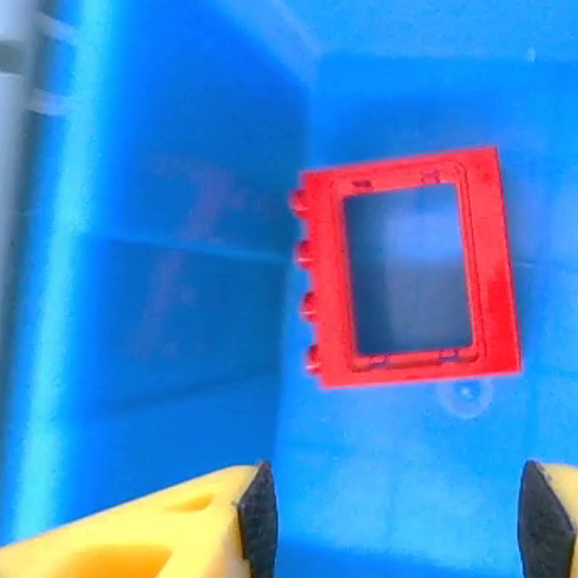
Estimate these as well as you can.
In the wrist camera image, does the gripper need to move up or down to point straight at the blue bin at pixel (174, 181)? Answer: up
The blue bin at pixel (174, 181) — how far ahead of the fingertips along the approach axis? Answer: approximately 73 mm
Is the blue bin at pixel (174, 181) sitting left or right of the fingertips? Answer: left
